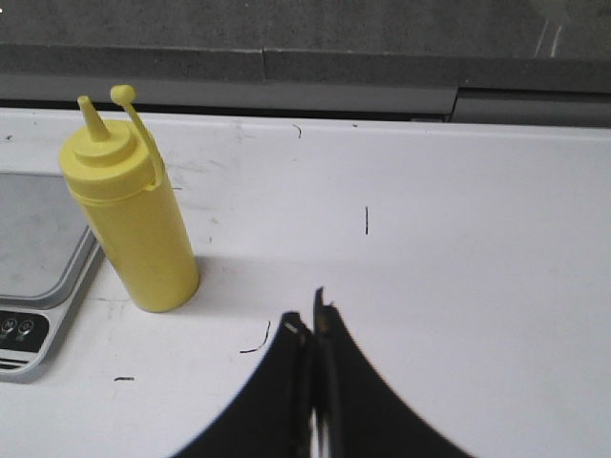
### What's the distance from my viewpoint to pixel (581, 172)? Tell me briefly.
Pixel (581, 172) lies at roughly 513 mm from the camera.

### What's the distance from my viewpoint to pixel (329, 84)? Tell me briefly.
Pixel (329, 84) lies at roughly 554 mm from the camera.

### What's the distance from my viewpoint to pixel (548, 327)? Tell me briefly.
Pixel (548, 327) lies at roughly 393 mm from the camera.

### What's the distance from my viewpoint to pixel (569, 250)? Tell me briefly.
Pixel (569, 250) lies at roughly 445 mm from the camera.

